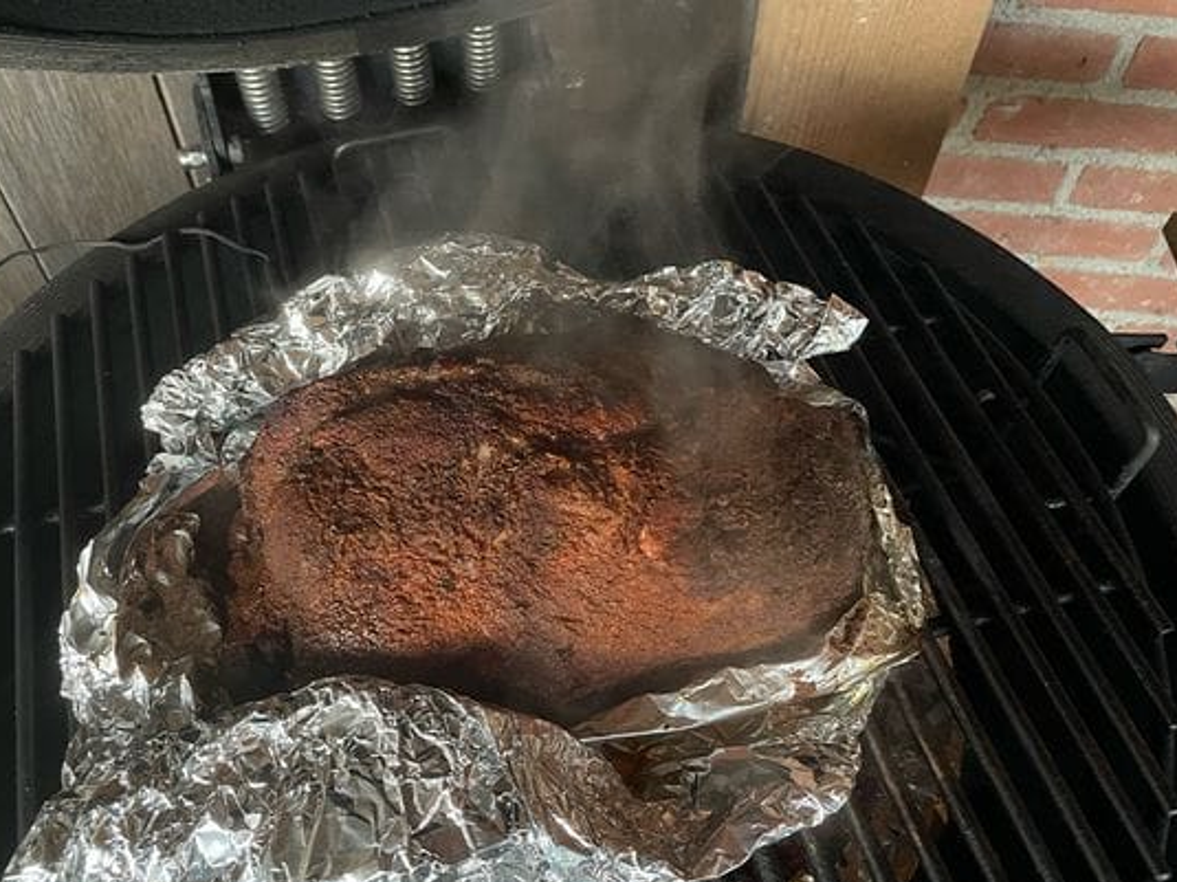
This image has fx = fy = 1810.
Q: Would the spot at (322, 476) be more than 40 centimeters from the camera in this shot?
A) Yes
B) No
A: A
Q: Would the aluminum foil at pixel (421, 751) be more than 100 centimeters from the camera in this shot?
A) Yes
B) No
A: B
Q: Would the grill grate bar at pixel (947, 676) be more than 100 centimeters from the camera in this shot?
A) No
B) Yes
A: A
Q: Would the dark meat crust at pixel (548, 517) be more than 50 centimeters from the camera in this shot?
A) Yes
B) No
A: A
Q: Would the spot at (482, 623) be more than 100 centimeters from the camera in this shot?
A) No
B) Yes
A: A
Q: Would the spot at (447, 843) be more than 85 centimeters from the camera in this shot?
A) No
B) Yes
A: A
